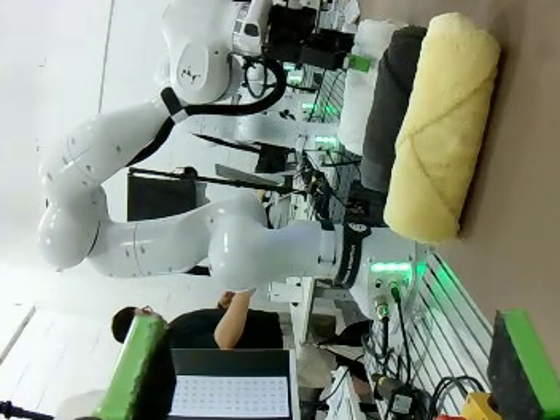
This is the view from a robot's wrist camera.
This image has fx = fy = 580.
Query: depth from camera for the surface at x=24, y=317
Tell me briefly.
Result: It's 376 cm away.
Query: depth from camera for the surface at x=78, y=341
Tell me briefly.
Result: It's 367 cm away.
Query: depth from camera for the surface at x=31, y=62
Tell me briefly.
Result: It's 418 cm away.
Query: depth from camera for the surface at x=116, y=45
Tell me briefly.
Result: It's 425 cm away.
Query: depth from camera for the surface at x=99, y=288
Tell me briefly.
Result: It's 427 cm away.
